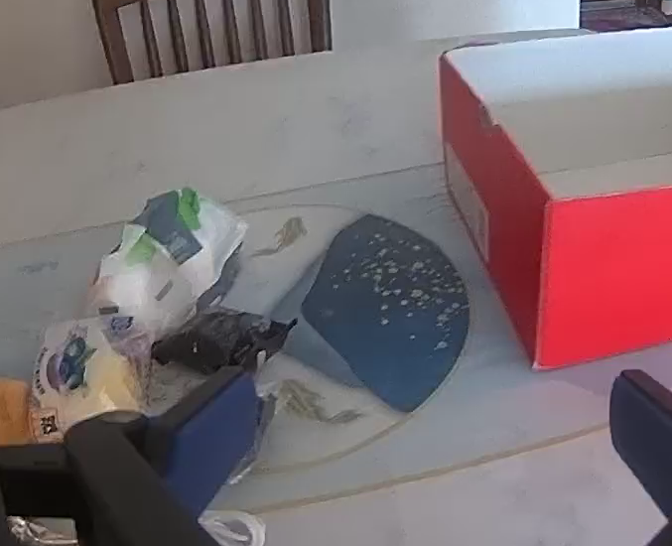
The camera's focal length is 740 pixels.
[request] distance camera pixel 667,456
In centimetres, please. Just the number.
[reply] 10
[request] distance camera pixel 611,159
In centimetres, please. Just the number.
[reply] 55
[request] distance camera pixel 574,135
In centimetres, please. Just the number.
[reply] 53
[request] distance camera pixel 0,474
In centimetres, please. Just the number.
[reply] 9
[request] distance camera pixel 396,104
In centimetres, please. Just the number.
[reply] 69
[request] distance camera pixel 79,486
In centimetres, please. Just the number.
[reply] 9
